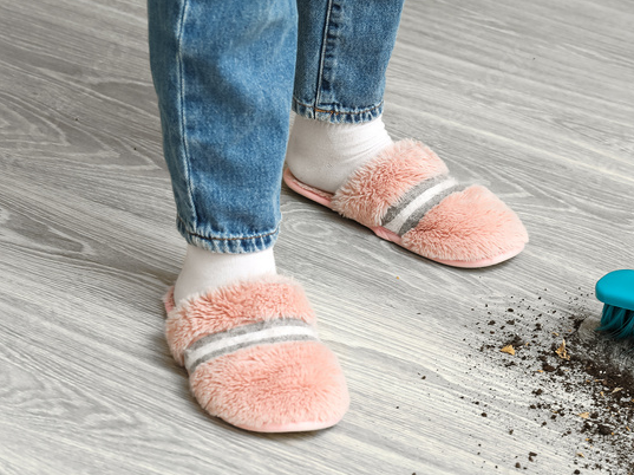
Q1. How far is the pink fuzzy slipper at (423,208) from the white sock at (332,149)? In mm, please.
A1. approx. 101 mm

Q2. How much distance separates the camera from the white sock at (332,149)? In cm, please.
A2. approx. 141.9 cm

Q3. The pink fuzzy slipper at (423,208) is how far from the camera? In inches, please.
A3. approx. 55.3 in

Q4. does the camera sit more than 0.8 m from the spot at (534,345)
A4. yes

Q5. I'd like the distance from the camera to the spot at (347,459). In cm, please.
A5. approx. 119.7 cm

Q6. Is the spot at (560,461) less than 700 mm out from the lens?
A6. no

